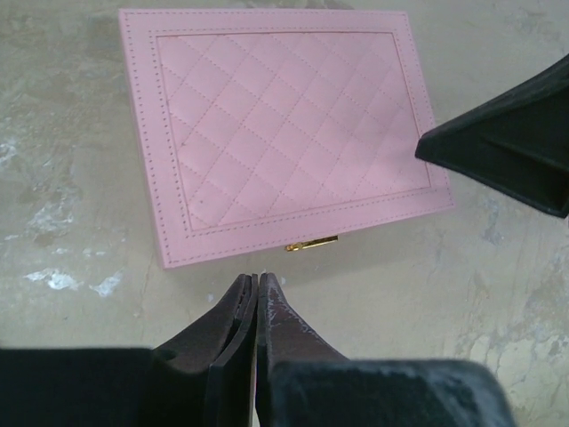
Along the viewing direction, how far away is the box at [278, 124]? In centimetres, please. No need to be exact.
~26 centimeters
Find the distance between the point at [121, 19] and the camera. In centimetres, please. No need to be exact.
~24 centimeters
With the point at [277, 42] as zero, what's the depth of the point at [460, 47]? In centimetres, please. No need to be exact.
~21 centimeters
